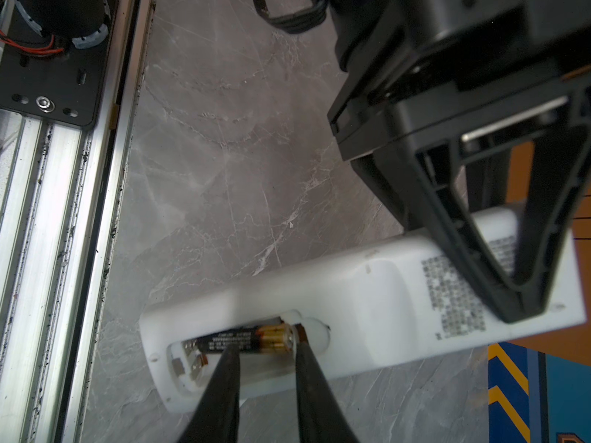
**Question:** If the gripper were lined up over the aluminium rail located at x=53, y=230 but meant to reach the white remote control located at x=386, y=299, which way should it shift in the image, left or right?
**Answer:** Right.

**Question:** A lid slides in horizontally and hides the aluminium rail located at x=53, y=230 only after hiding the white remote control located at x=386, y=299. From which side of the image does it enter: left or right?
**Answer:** Right.

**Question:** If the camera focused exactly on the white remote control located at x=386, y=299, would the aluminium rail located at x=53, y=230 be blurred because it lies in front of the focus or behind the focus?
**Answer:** Behind the focus.

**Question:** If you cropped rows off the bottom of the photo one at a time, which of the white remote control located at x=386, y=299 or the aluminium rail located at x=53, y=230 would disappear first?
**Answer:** The white remote control.

